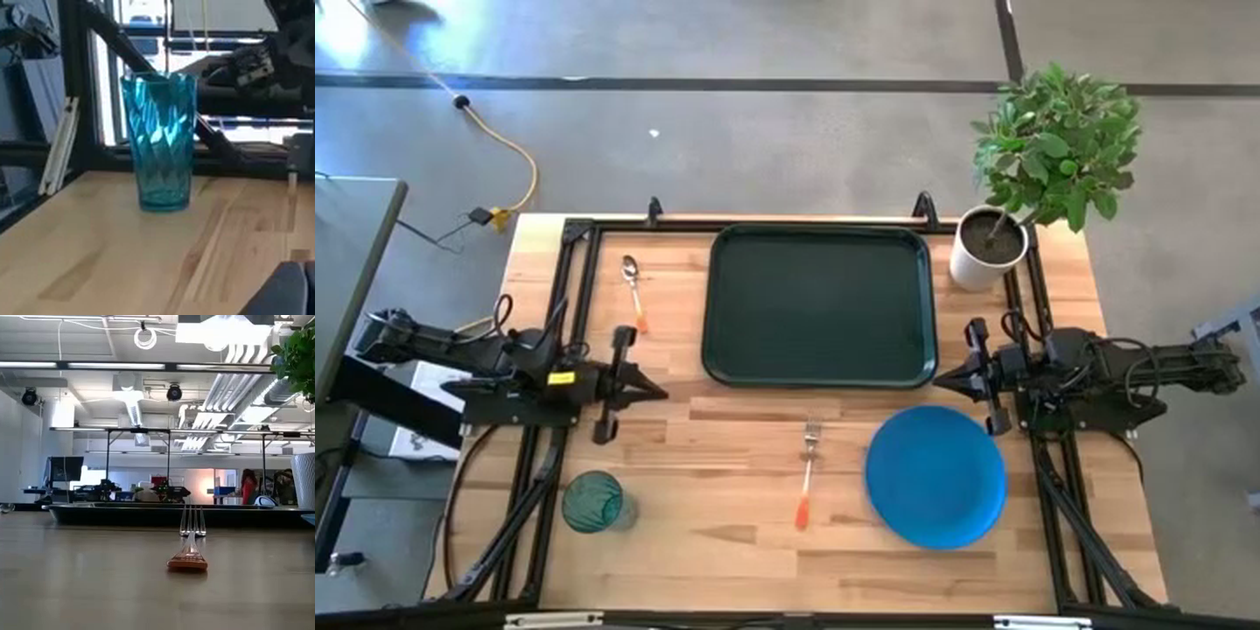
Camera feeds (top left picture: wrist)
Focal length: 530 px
**how far apart the point at (89,84) and the point at (54,286)
[centimeters]**
Approx. 35.4cm.

**Give me the depth of the point at (163,222). [centimeters]**
Approx. 62.5cm.

**Compute the depth of the point at (194,166) in camera coordinates. [centimeters]**
Approx. 77.8cm.

**In this picture, how far from the camera is the point at (89,84) in centimeters?**
Approx. 77.8cm.

**Need to know the nearer one: the point at (186,96) or the point at (136,66).**
The point at (186,96).

